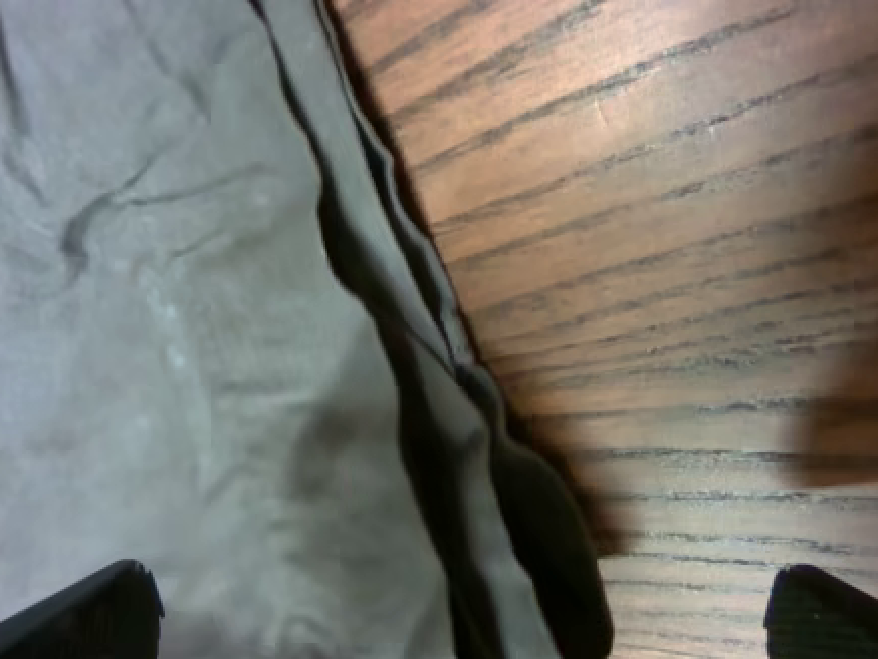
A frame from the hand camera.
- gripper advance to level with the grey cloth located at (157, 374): 0.074 metres.
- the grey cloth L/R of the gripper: Left.
